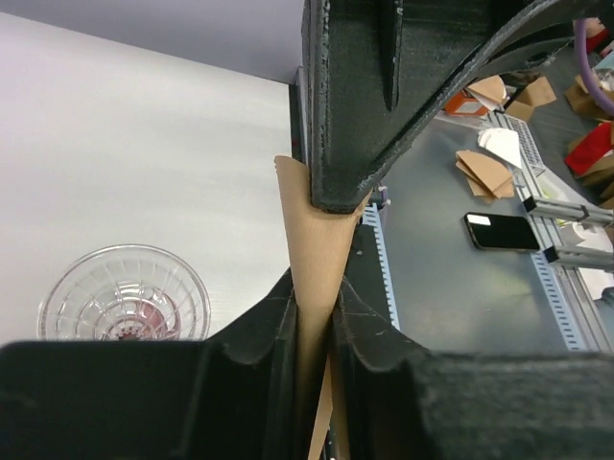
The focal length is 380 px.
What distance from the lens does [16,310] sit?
1.336 ft

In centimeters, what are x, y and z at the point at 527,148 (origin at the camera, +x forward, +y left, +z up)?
(95.4, -55.3, 21.2)

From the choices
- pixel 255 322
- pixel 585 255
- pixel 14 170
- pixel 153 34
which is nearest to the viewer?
pixel 255 322

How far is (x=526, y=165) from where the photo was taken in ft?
2.976

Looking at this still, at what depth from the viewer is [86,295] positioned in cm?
26.1

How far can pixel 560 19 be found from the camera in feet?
0.388

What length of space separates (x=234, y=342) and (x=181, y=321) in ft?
0.760

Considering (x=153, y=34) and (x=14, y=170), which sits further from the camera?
(x=153, y=34)

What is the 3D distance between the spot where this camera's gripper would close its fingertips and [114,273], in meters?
0.188

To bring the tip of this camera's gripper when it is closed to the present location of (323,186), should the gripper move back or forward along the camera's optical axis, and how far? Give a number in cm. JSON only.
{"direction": "back", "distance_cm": 4.6}

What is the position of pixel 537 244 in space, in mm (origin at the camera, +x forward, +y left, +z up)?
(756, -459, -29)

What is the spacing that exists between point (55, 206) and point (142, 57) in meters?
0.334

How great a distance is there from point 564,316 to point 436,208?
308mm

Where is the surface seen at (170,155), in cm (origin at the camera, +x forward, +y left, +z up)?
(57.8, 21.9, 11.6)

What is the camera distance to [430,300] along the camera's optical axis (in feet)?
1.992

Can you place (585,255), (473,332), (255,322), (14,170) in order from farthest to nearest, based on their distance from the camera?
(585,255), (473,332), (14,170), (255,322)

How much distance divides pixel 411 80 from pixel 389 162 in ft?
0.081

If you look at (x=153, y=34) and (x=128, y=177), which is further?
(x=153, y=34)

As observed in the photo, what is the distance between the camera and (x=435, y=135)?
2.762 feet

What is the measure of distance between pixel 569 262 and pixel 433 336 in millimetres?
394

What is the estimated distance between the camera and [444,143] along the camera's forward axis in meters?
0.839

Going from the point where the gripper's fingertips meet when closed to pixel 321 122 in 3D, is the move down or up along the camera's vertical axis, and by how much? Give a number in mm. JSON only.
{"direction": "up", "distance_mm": 49}

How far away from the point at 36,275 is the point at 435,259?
0.581 metres

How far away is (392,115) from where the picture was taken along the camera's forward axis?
0.106 m

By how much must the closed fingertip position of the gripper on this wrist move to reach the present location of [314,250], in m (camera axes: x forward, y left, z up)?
(-0.045, 0.000, 0.014)

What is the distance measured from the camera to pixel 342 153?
4.10 inches
